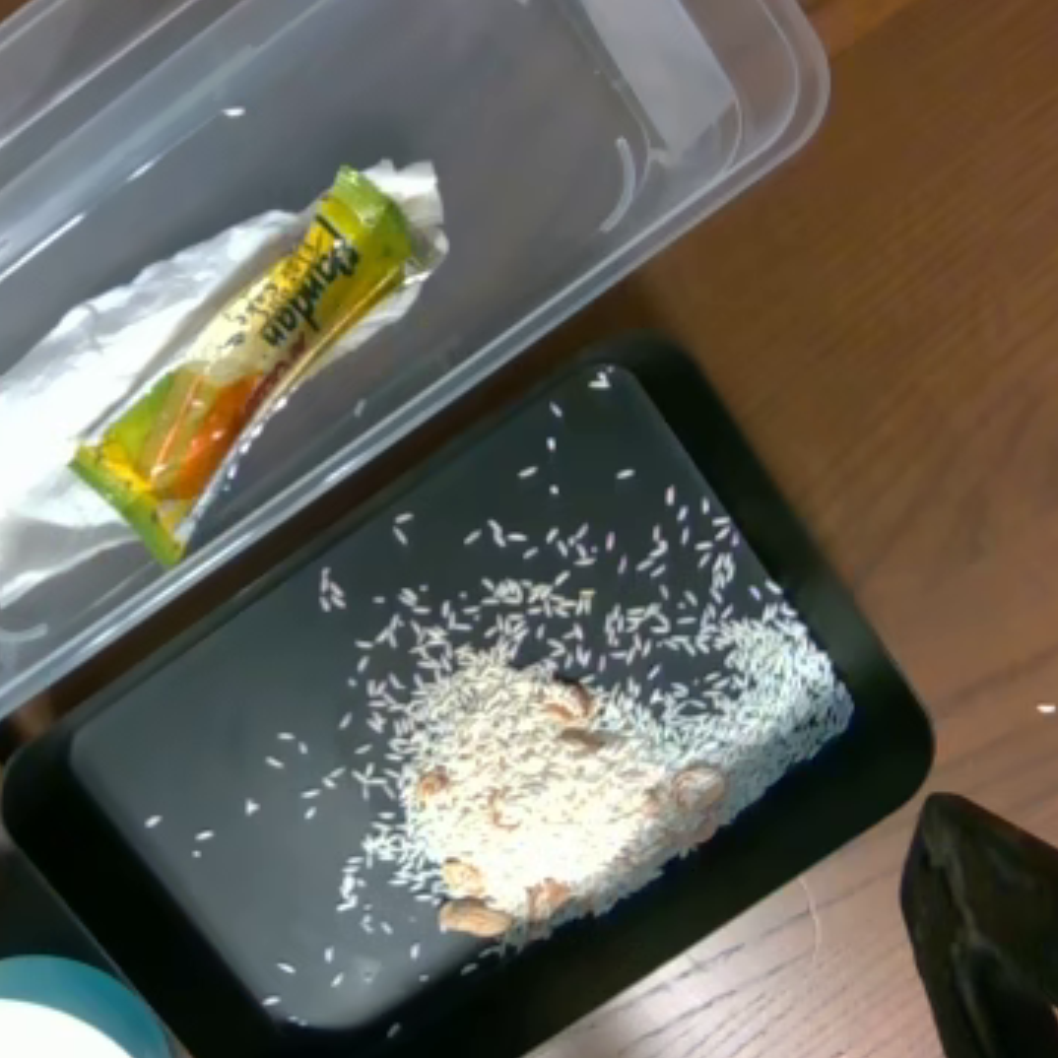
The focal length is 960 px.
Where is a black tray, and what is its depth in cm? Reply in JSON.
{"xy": [214, 914], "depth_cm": 36.0}
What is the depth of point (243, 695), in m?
0.35
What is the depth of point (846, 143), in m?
0.33
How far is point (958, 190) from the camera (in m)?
0.33
